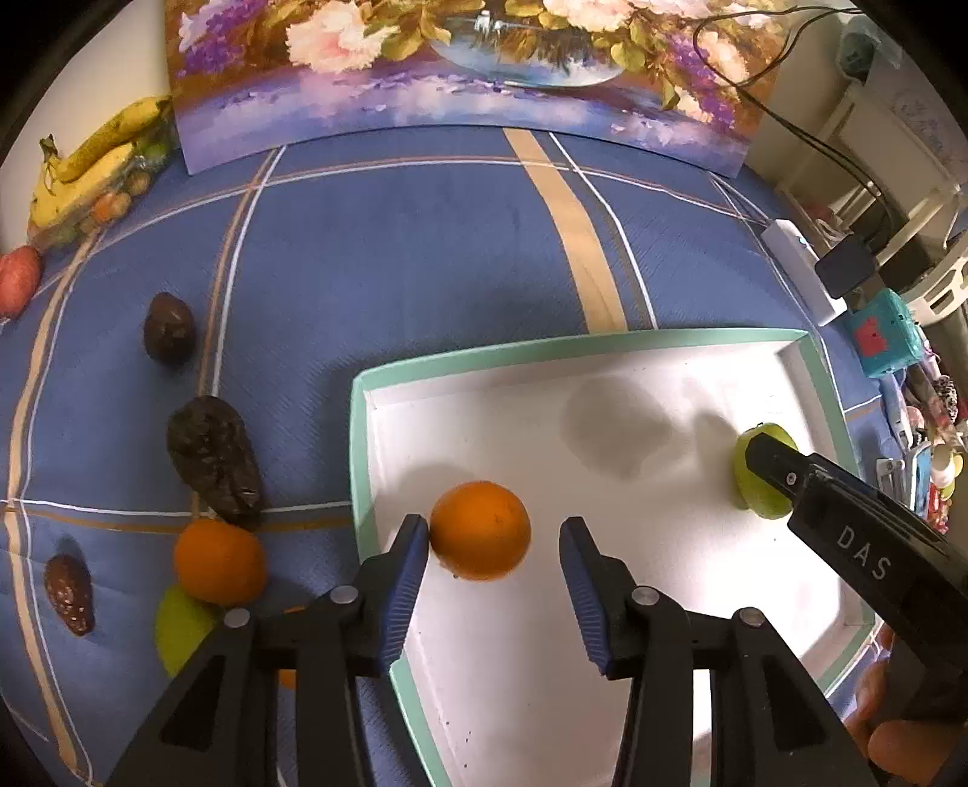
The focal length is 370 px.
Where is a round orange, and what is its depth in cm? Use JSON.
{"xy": [478, 523], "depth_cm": 11.1}
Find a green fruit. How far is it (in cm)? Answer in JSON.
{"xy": [764, 501], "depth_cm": 14.1}
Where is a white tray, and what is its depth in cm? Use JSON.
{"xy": [620, 430], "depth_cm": 16.3}
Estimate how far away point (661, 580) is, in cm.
14.3
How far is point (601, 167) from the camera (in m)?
0.236
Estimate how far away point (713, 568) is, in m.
0.148
